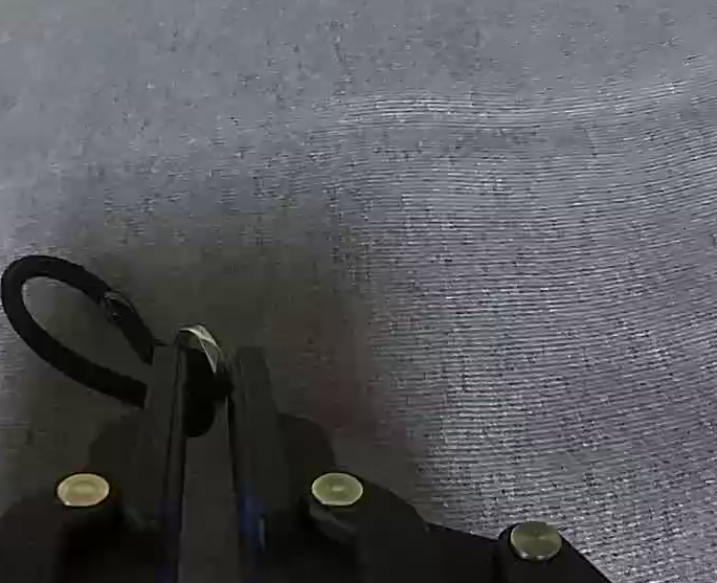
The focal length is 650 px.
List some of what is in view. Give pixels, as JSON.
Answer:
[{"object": "black bangle", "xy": [40, 315]}]

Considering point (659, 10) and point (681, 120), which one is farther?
point (659, 10)

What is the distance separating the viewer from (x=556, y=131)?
0.563 ft

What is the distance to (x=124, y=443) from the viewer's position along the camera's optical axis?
0.289ft

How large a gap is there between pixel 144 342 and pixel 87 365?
0.050 ft

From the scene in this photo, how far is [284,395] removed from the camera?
14.4 centimetres

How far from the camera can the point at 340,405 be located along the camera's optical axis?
0.466ft

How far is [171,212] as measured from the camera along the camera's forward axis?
17.0 cm

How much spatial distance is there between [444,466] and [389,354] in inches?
1.14

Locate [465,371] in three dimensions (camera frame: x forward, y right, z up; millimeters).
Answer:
(143, 24, -18)

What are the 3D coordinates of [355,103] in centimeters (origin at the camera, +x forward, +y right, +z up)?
(18.3, 0.0, 5.4)

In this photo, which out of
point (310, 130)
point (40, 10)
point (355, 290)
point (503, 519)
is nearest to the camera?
point (503, 519)

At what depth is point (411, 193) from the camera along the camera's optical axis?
6.56 inches

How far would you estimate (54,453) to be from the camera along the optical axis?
0.140 m

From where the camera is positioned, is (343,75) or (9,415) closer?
(9,415)

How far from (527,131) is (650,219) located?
43 mm

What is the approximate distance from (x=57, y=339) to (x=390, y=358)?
8.6cm

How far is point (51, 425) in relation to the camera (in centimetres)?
14.4
